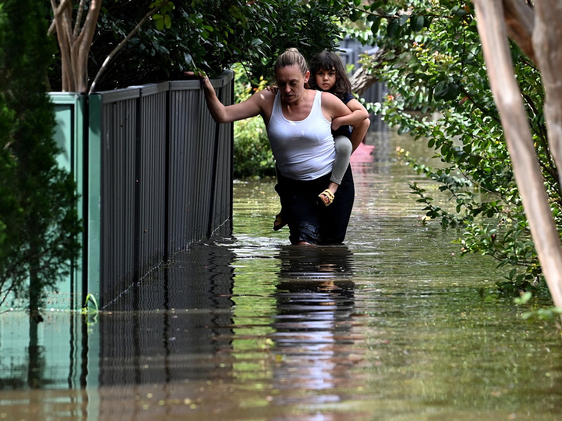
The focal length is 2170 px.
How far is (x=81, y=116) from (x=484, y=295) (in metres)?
3.53

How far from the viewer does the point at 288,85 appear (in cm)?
1780

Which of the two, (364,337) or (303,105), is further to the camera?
(303,105)

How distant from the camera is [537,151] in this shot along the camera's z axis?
1496cm

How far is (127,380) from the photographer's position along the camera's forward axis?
981cm

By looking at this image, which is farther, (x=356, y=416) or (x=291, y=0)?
(x=291, y=0)

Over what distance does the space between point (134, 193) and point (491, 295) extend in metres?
2.48

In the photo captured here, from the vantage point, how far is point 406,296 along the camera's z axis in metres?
14.3

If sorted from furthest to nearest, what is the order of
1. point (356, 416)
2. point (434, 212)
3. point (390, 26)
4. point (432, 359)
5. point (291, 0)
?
point (291, 0) > point (434, 212) > point (390, 26) > point (432, 359) > point (356, 416)

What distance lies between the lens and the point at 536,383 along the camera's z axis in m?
9.85

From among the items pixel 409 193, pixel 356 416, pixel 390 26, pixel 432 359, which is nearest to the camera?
pixel 356 416

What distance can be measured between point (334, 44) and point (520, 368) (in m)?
14.2

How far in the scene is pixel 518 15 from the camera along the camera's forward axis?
10.2m

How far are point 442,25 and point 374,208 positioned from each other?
10.5m

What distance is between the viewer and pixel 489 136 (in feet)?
51.1

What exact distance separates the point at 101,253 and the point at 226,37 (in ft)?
22.6

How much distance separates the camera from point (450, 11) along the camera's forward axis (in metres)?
14.1

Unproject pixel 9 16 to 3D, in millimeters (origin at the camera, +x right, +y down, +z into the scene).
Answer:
(-1385, -988, 11103)

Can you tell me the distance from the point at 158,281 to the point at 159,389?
583 cm

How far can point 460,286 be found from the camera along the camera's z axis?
1525cm

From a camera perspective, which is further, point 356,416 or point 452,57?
point 452,57

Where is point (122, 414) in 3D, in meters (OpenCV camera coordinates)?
(-0.64, 0.82, 8.74)

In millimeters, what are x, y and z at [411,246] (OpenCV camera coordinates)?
(1176, 325, 19597)
